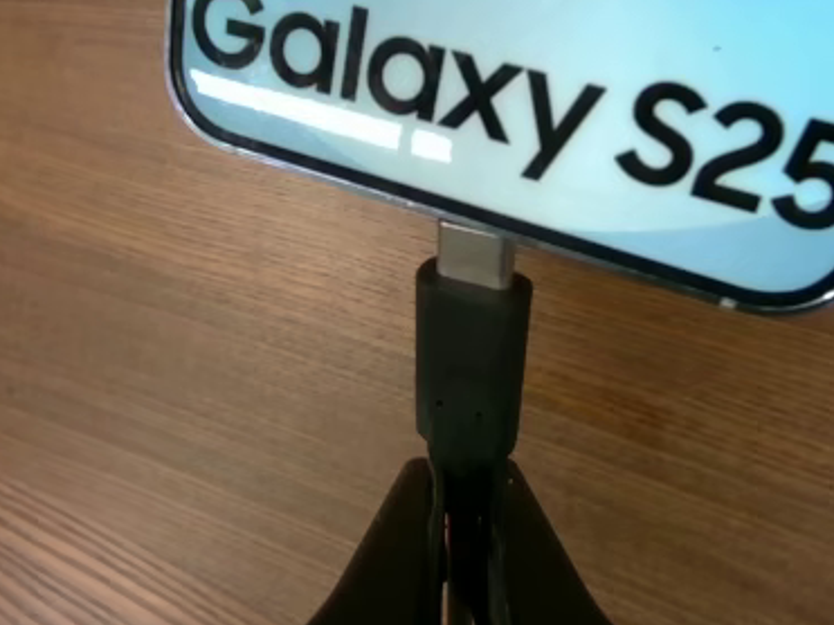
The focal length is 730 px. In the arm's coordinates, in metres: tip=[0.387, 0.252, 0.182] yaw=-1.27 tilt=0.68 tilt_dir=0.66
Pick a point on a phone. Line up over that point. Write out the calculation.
Phone: at (596, 34)
Where the gripper would land: (602, 415)
Error right in the picture ≈ 0.023 m
Error up in the picture ≈ 0.043 m
Picture right, in the arm's axes = (cos(yaw), sin(yaw)) = (cos(-1.27), sin(-1.27)) = (0.296, -0.955)
Picture up, in the arm's axes = (-sin(yaw), cos(yaw)) = (0.955, 0.296)
Move = error right · picture right + error up · picture up = 0.023 · (0.296, -0.955) + 0.043 · (0.955, 0.296) = (0.048, -0.009) m
Target = tip + move = (0.387, 0.252) + (0.048, -0.009) = (0.435, 0.243) m
Distance to move = √(0.048² + (-0.009)²) = 0.049 m
Lined up before the move (within 0.02 m)? 0.049 ≥ 0.02, so no
